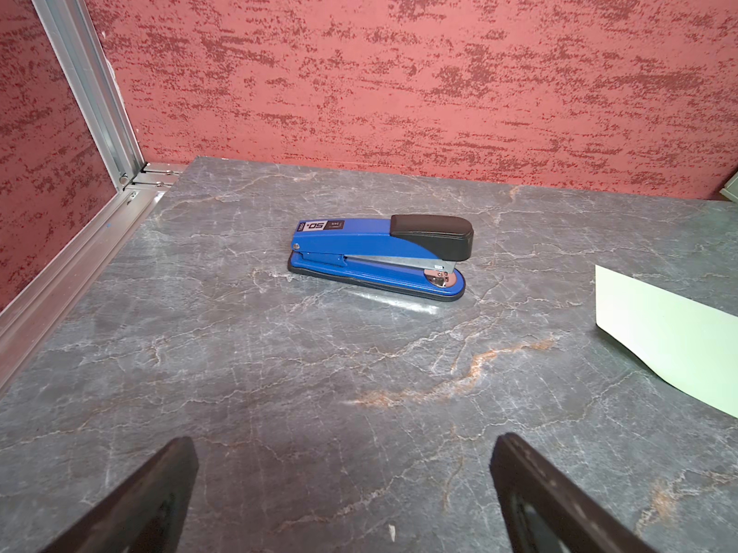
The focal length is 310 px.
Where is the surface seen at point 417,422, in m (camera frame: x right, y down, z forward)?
(0.030, 0.086, 0.198)

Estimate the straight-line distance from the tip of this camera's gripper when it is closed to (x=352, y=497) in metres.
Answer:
0.09

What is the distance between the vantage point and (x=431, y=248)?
9.79 inches

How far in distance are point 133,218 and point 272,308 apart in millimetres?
220

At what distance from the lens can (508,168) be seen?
0.46 metres

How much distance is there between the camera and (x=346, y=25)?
332 mm

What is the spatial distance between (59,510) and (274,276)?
0.591ft

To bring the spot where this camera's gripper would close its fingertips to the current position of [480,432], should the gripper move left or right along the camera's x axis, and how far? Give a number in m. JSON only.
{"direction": "right", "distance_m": 0.076}

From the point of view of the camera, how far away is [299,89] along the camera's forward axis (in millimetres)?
368

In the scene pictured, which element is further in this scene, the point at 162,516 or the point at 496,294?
the point at 496,294

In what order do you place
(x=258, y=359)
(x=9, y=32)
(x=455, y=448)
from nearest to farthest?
(x=455, y=448), (x=258, y=359), (x=9, y=32)

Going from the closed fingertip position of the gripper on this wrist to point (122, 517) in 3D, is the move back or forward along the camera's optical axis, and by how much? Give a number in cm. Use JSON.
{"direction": "back", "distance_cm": 3.3}

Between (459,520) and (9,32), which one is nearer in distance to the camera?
(459,520)

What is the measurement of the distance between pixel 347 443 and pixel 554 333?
188 mm

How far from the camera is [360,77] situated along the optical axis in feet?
1.20

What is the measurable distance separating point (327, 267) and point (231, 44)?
0.27 metres

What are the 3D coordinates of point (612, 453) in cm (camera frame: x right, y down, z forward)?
(14.8, 10.2, 20.4)

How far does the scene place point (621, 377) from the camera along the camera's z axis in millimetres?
245

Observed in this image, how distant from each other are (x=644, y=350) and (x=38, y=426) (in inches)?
16.57

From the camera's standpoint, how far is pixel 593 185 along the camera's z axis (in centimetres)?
48.5

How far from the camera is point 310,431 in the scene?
0.607 feet

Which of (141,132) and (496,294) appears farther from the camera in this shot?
(141,132)

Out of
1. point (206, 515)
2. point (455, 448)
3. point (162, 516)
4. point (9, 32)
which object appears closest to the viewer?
point (162, 516)

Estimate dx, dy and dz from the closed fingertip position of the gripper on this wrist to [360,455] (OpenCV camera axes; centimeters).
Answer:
(0.2, 4.7, 8.5)

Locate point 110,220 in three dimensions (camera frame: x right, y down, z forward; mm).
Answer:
(-299, -61, 333)

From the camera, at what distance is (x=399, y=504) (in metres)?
0.17

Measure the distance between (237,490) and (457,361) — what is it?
0.16 metres
